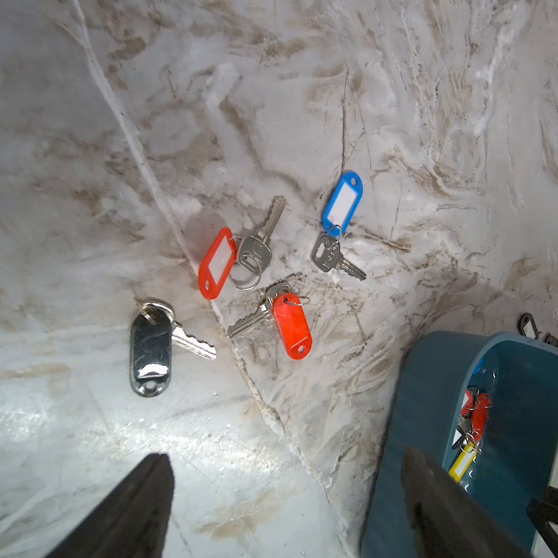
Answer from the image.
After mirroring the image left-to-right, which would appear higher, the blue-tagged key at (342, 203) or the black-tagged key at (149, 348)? The blue-tagged key
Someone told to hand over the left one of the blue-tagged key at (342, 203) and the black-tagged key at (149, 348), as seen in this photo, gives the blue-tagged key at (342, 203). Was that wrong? Yes
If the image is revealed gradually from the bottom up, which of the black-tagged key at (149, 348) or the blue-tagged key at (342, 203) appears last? The blue-tagged key
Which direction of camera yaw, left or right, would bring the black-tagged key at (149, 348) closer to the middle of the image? Left
